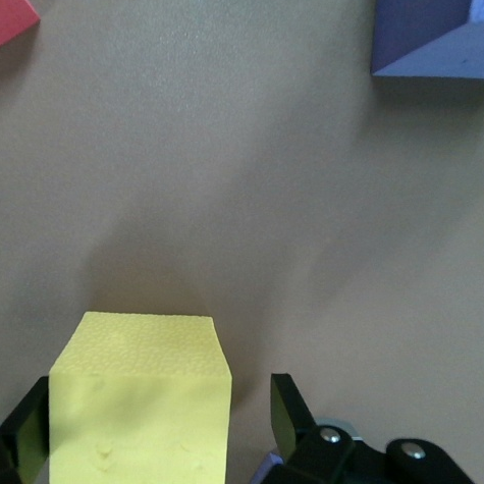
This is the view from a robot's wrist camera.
(1) If the yellow block at (139,404) must leave the photo by the nearest side, which way does it travel, left or right?
[1] left
[2] right
Solution: 1
(2) Which direction of camera yaw, right or left, would take the loose purple block at (439,37) farther from the middle of the image?
[1] left
[2] right
Solution: 1
(3) Shove the yellow block at (139,404) toward the loose purple block at (439,37): does it go right or left in this picture?
[1] right
[2] left
Solution: 1
